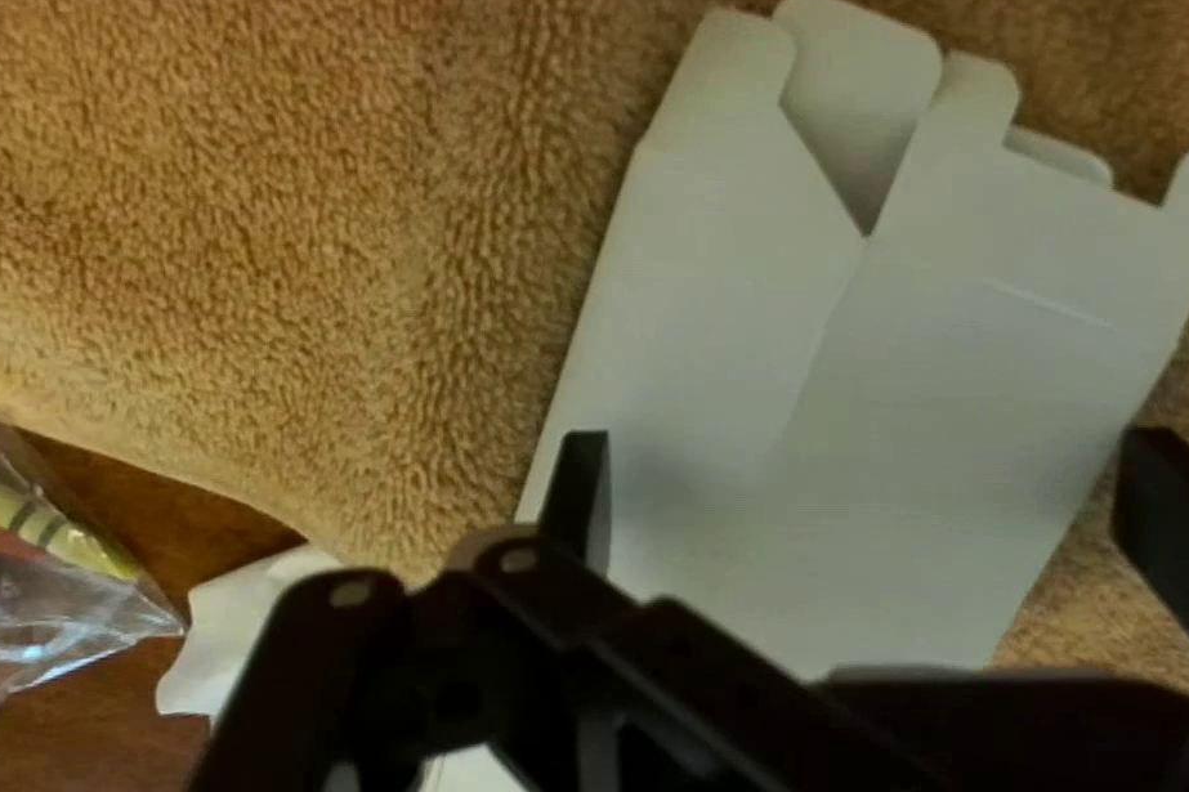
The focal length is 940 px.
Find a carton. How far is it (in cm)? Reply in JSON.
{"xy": [892, 381], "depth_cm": 14.9}
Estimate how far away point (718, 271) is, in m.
0.147
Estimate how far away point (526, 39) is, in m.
0.154
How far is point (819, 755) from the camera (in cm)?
7.5
